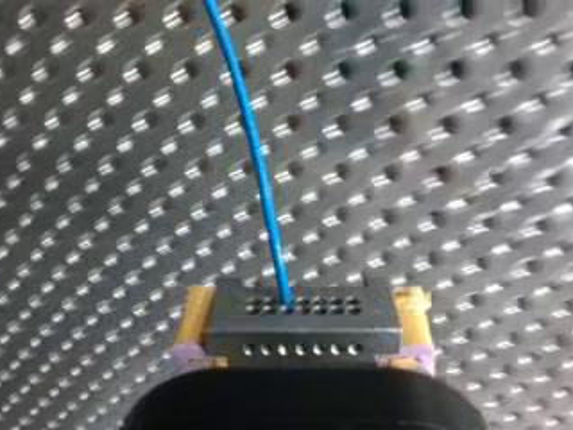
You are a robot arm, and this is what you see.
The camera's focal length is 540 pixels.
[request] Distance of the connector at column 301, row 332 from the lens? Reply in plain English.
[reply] The range from the camera to the connector at column 301, row 332 is 10.9 centimeters.
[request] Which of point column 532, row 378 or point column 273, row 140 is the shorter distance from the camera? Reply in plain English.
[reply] Comparing point column 532, row 378 with point column 273, row 140, the nearer to the camera is point column 273, row 140.
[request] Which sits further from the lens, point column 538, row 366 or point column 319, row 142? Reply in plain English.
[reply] Comparing point column 319, row 142 with point column 538, row 366, the object at greater depth is point column 538, row 366.
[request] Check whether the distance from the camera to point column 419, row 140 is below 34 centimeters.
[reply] yes
